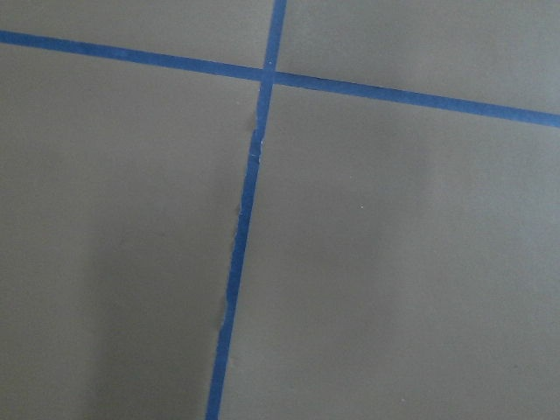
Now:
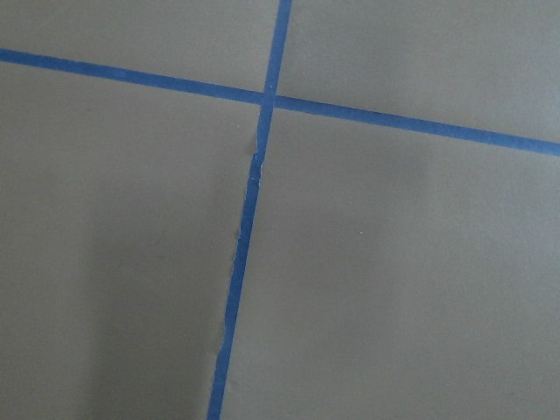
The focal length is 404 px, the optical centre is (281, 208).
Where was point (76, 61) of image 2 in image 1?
[76, 41]
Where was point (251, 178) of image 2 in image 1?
[252, 154]
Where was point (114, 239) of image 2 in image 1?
[116, 217]
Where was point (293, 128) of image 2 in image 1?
[293, 104]
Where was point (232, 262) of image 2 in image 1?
[234, 238]
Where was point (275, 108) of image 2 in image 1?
[274, 85]
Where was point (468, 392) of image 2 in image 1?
[472, 365]
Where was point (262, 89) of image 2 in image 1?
[261, 66]
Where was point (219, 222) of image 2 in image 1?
[220, 199]
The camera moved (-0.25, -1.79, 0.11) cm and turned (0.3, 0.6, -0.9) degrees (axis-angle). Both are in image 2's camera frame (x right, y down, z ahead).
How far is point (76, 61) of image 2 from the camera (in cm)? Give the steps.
In image 1: (76, 41)
Lens distortion: small
Corrected for the turn = (76, 41) rotated by (-0.3, -0.6, 0.9) degrees = (74, 39)
Shift in y = 39 - 61 = -22 px
Pixels from centre = 39 - 208 = -169 px
Depth = (focal length * move down - pixels from centre * move ahead) / shift = (404 * (-1.79) - (-169) * 0.11) / (-22) = (-723.16 - (-18.59)) / (-22) = -704.57 / (-22) = 32.0 cm
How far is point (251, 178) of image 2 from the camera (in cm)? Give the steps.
In image 1: (252, 154)
Lens distortion: small
Corrected for the turn = (252, 154) rotated by (-0.3, -0.6, 0.9) degrees = (249, 156)
Shift in y = 156 - 178 = -22 px
Pixels from centre = 156 - 208 = -52 px
Depth = (focal length * move down - pixels from centre * move ahead) / shift = (404 * (-1.79) - (-52) * 0.11) / (-22) = (-723.16 - (-5.72)) / (-22) = -717.44 / (-22) = 32.6 cm
